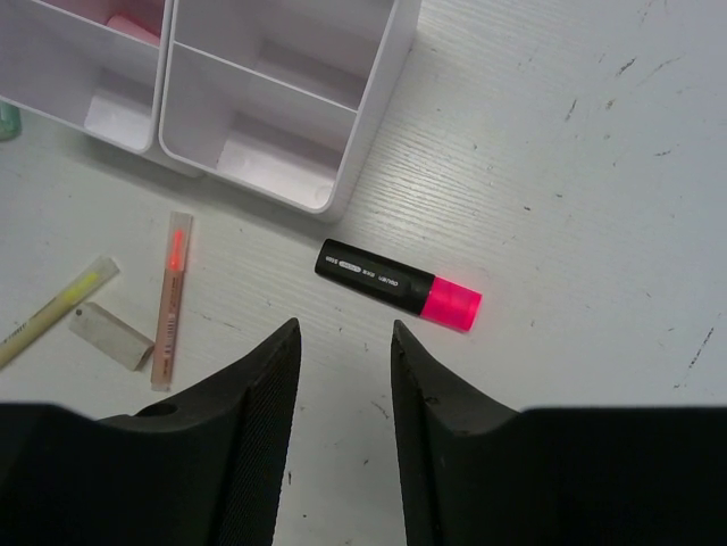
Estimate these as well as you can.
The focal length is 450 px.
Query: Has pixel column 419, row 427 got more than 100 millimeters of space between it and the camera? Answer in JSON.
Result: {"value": false}
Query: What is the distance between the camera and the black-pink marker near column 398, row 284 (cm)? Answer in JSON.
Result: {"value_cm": 27.8}
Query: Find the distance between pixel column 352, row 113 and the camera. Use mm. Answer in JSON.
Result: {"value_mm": 201}
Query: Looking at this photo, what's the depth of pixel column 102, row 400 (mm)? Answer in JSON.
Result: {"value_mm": 302}
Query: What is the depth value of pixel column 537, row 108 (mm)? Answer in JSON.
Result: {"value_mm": 285}
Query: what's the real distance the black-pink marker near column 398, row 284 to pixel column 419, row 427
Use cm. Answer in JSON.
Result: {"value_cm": 21.3}
